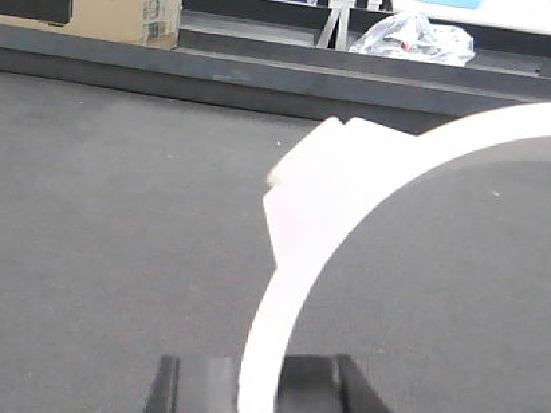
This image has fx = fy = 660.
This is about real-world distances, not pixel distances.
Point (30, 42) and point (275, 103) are forty centimetres apart.
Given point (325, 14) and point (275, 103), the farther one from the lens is point (325, 14).
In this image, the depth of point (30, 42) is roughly one hundred five centimetres.
